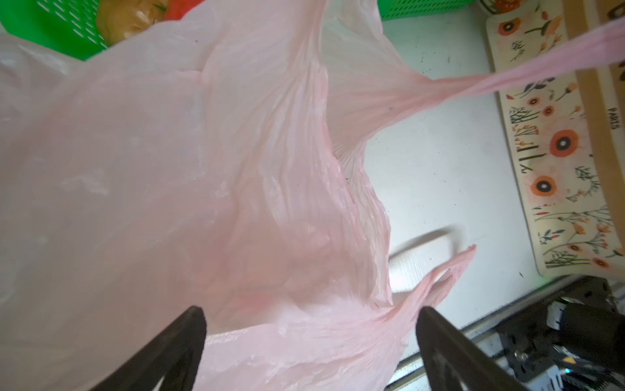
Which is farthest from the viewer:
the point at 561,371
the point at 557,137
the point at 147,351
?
the point at 561,371

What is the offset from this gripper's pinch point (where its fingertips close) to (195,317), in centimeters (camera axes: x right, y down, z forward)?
(-4.6, -0.5, -0.7)

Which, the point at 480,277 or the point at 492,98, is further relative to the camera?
the point at 492,98

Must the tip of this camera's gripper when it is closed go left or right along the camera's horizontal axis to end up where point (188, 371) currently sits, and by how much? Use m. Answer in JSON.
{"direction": "left", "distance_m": 0.046}

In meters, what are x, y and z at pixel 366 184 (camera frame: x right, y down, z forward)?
(0.069, -0.012, 0.277)

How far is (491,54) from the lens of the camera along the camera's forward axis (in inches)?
13.33

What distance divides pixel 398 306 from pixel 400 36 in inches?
13.48

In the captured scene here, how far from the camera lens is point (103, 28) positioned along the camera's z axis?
19.3 cm

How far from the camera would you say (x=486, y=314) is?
29.3 cm

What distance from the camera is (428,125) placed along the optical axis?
30.7 cm

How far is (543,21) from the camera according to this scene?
280mm

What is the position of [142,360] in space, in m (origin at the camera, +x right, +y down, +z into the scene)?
(-0.050, 0.046, 0.064)

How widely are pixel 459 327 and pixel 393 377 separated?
0.354 ft

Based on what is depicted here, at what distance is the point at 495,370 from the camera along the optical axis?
0.061 meters

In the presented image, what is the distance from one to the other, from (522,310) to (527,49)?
33.7 centimetres

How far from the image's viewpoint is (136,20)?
193 millimetres

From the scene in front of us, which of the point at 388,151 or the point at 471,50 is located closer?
the point at 388,151

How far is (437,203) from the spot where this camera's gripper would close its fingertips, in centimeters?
27.0

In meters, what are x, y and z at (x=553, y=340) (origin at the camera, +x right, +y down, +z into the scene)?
(0.318, 0.179, 0.286)

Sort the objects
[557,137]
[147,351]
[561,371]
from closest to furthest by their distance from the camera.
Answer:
[147,351], [557,137], [561,371]

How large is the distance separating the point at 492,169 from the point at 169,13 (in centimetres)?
42.3

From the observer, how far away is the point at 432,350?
0.083 metres

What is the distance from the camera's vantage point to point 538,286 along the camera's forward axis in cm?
31.2

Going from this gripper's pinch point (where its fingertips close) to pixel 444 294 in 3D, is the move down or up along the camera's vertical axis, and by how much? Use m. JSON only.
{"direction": "down", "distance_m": 0.069}

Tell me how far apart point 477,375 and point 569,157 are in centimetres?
36.0

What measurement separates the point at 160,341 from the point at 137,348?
153 millimetres

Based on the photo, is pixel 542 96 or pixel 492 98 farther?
pixel 492 98
